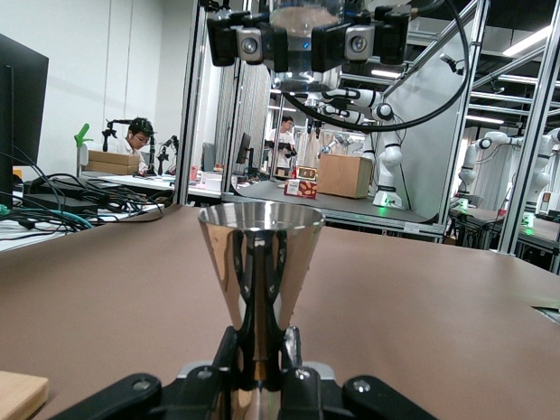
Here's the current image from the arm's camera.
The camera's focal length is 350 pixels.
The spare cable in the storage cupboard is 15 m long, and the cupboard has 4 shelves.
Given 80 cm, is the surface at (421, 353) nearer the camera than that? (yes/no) Yes
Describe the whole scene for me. A shiny metal double-cone cup is held by black gripper fingers above a brown tabletop. Behind it are metal frames, white robot arms and a cardboard box on another table. People are working at the back, and a monitor and a tangle of cables are on the left.
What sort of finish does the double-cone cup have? Shiny, mirror-like metal
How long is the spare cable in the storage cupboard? The spare cable is 15 m long.
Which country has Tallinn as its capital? Estonia
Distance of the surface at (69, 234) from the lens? Somewhere near 72.5 cm.
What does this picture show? It shows a robot gripper holding a metal jigger over a brown table in a robotics lab.
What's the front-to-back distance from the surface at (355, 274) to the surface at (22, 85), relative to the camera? About 19.1 cm.
